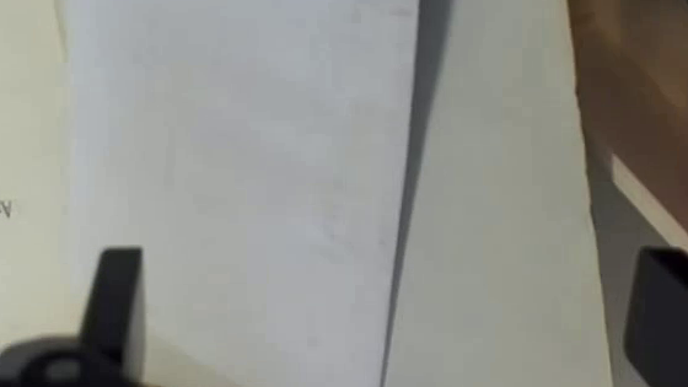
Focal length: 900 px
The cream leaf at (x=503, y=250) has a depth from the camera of 22.1 centimeters.
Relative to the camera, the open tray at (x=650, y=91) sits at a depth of 26.1 centimeters.
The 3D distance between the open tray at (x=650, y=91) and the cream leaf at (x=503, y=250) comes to 7.3 centimeters.
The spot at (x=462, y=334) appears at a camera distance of 23.3 centimeters.
